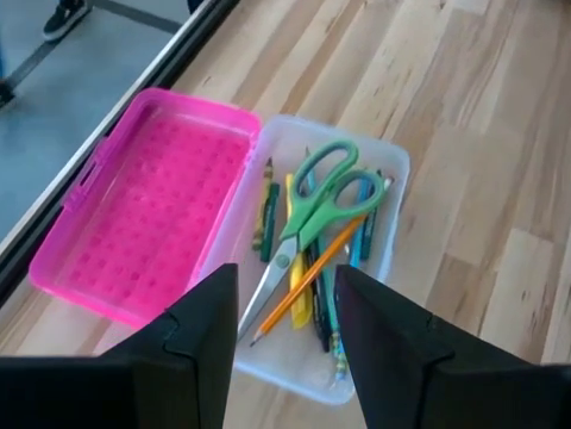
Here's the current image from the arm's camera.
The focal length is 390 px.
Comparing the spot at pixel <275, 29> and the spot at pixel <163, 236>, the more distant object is the spot at pixel <275, 29>.
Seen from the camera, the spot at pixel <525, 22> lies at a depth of 46.3cm.
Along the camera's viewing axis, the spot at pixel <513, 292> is 32.2cm out.
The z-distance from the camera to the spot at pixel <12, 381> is 3.2cm.
